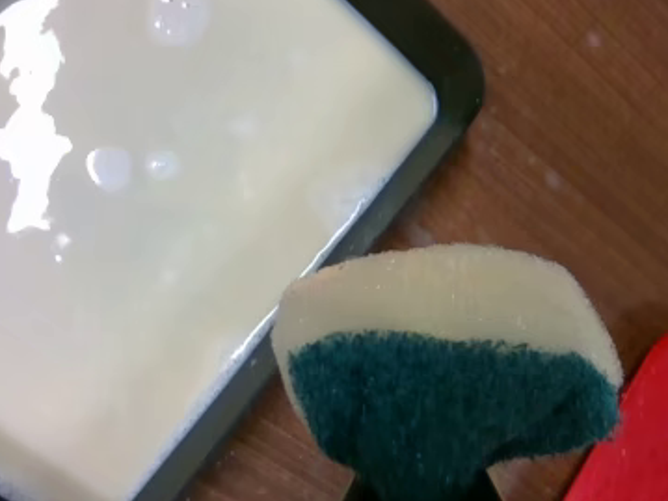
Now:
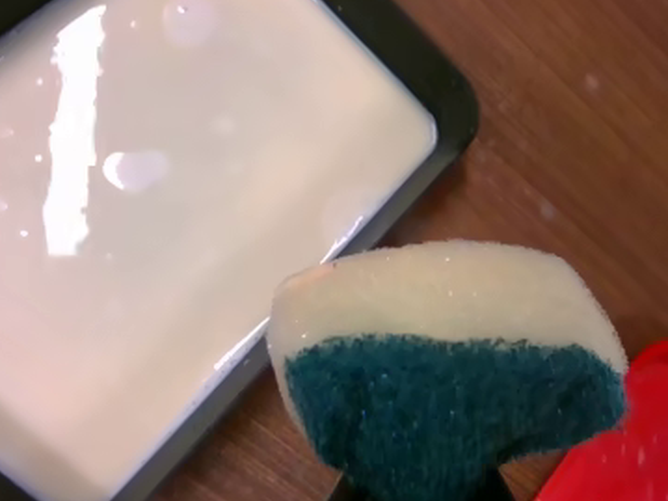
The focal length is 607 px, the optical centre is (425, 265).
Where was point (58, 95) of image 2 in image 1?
[17, 86]
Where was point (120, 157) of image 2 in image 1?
[98, 153]
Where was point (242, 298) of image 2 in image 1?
[243, 293]
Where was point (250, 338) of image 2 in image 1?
[253, 336]
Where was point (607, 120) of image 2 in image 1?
[610, 79]
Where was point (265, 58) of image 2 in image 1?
[248, 29]
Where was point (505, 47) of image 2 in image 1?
[502, 5]
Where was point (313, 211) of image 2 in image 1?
[311, 194]
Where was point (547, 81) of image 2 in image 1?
[548, 40]
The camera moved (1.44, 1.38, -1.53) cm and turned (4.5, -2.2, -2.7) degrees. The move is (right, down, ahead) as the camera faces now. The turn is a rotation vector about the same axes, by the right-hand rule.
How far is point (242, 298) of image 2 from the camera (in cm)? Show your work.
Match in image 1: (243, 293)
Lens distortion: small
With the camera's turn undone = (243, 293) rotated by (-4.5, 2.2, 2.7) degrees = (265, 332)
Parallax in y = 332 - 298 = 34 px
Pixels from centre = 332 - 265 = 67 px
Depth = (focal length * move down - pixels from centre * move ahead) / parallax = (607 * 1.38 - 67 * (-1.53)) / 34 = (837.66 - (-102.51)) / 34 = 940.17 / 34 = 27.7 cm
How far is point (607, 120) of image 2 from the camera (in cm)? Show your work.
Match in image 1: (610, 79)
Lens distortion: small
With the camera's turn undone = (610, 79) rotated by (-4.5, 2.2, 2.7) degrees = (639, 137)
Parallax in x = 639 - 607 = 32 px
Pixels from centre = 639 - 425 = 214 px
Depth = (focal length * move right - pixels from centre * move ahead) / parallax = (607 * 1.44 - 214 * (-1.53)) / 32 = (874.08 - (-327.42)) / 32 = 1201.5 / 32 = 37.5 cm
